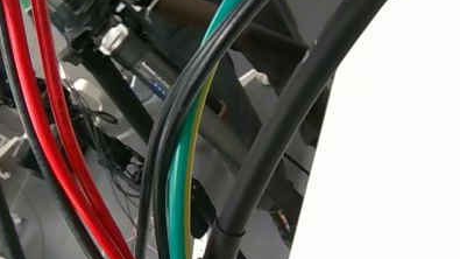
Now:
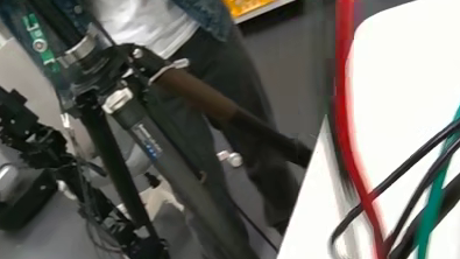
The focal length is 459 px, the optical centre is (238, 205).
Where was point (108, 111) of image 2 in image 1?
[106, 52]
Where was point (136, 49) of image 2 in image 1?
out of view
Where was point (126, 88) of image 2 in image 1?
[120, 23]
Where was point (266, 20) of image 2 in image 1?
out of view
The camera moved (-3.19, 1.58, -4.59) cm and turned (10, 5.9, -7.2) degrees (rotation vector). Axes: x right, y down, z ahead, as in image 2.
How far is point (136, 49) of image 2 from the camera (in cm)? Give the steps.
In image 1: out of view, so can't triangulate
Depth: about 77.1 cm
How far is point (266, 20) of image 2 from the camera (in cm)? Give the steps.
In image 1: out of view, so can't triangulate
Depth: about 318.4 cm
